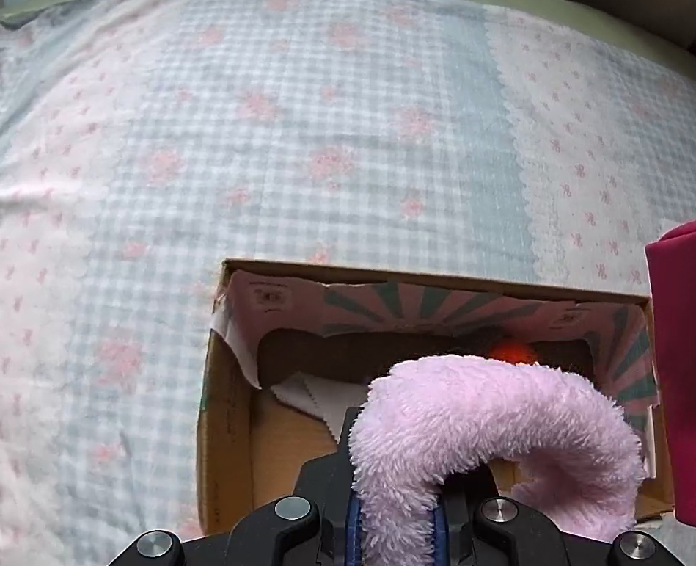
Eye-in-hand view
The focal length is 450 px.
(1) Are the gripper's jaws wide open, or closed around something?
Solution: closed around something
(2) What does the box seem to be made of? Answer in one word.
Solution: cardboard
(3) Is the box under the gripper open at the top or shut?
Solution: open at the top
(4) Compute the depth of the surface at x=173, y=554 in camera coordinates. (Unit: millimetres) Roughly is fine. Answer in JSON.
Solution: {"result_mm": 64}
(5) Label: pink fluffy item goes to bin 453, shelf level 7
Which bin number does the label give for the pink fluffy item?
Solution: bin 453
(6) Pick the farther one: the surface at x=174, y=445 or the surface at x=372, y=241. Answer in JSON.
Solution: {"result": "surface at x=372, y=241"}
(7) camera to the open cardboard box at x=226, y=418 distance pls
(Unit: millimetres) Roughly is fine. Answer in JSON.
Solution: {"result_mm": 271}
